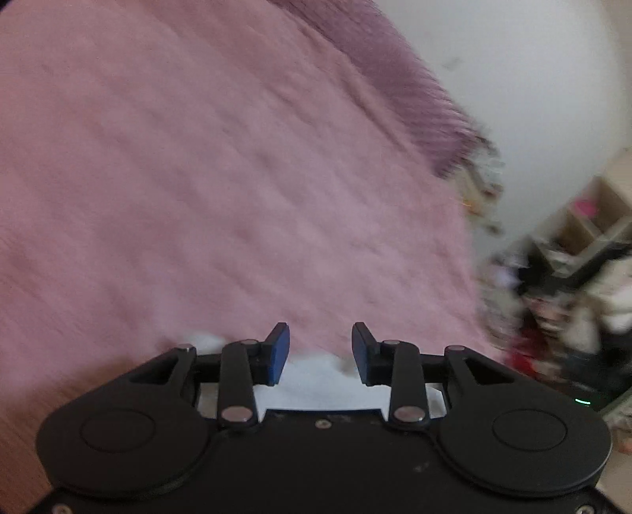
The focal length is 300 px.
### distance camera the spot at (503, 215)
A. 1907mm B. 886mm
A.

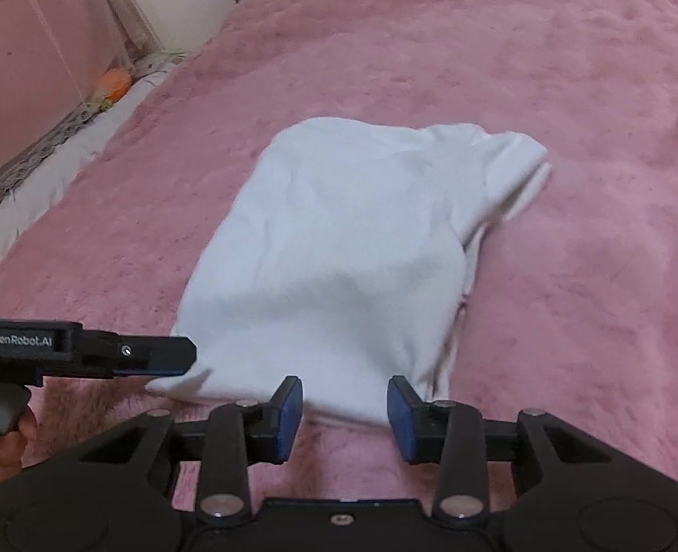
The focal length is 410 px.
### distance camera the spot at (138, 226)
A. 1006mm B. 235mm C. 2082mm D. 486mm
D.

